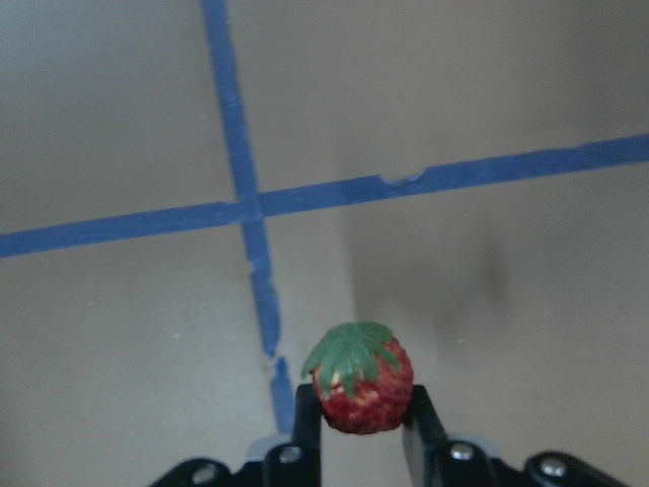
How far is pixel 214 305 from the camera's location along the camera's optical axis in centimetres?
19.5

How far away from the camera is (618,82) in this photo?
17.0cm

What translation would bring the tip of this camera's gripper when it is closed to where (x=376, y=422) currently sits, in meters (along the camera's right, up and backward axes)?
(0.003, 0.006, 0.022)

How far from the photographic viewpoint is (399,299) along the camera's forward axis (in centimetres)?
18.8

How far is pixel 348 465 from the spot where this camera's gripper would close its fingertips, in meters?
0.052

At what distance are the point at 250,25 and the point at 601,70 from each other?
131mm

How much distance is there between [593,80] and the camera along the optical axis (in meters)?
0.171

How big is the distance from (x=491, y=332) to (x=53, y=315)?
0.604 feet

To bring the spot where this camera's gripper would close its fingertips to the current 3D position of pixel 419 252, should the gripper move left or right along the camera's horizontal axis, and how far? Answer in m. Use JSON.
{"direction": "right", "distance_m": 0.024}

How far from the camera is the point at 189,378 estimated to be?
200mm

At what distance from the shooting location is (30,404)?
0.209 meters

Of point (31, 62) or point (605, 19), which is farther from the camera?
point (31, 62)

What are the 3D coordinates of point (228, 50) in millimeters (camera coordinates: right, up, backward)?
(-37, 75, -182)

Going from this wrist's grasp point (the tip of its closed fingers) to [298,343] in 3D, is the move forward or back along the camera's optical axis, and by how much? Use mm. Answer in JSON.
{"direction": "forward", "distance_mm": 33}

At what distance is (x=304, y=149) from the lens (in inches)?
7.23

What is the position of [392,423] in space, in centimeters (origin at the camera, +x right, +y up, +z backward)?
(2.0, -5.3, -14.0)

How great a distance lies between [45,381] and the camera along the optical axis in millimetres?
207

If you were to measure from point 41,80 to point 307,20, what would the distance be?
111 millimetres

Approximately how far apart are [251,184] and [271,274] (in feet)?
0.122

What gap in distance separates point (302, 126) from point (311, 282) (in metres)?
0.062

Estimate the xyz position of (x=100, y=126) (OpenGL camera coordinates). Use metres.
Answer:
(-0.091, 0.048, -0.190)

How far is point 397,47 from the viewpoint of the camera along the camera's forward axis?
0.176 m

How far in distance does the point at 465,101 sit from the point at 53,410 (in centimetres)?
21.8
